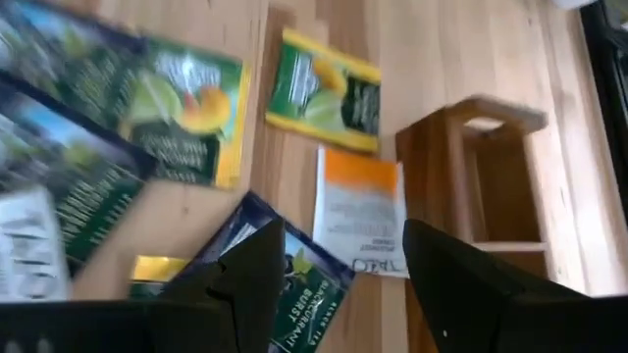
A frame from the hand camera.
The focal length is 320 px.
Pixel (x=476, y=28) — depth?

31.2 cm

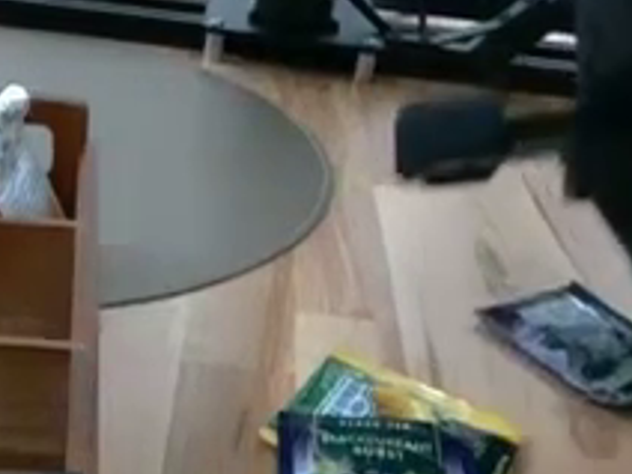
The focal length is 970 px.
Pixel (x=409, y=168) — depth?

38.7 cm

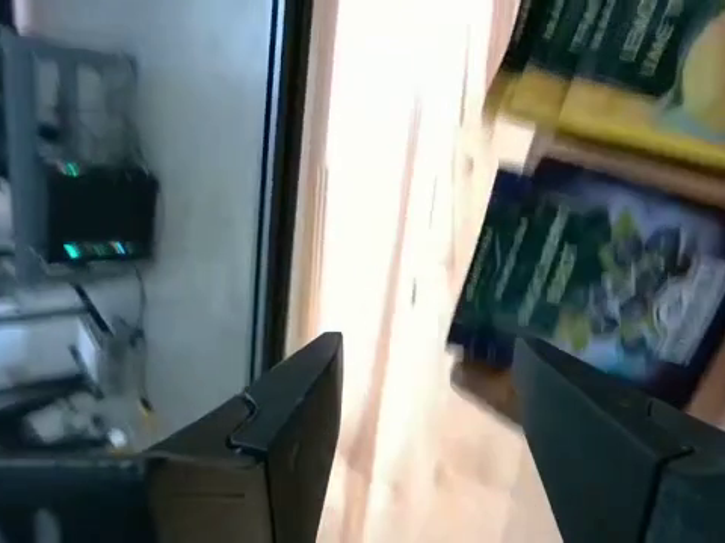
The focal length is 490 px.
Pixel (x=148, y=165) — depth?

261.4 cm

